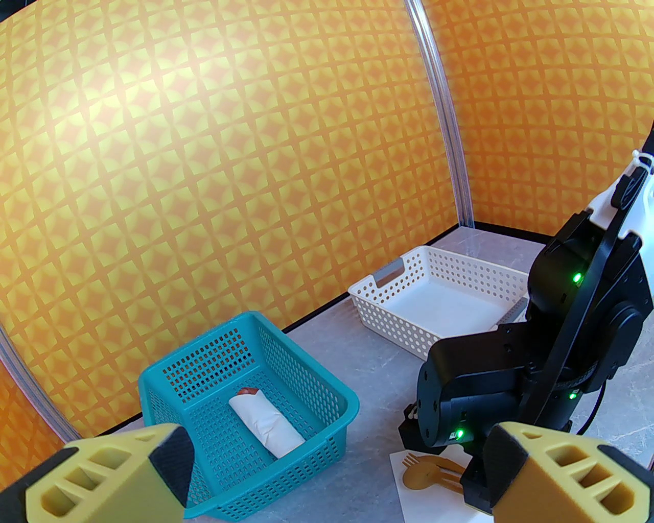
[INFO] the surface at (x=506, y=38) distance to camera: 58cm
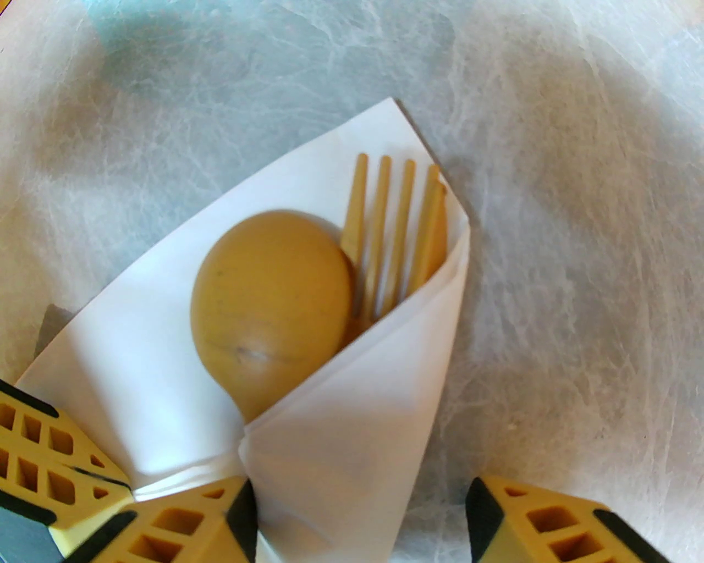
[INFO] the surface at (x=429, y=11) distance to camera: 8cm
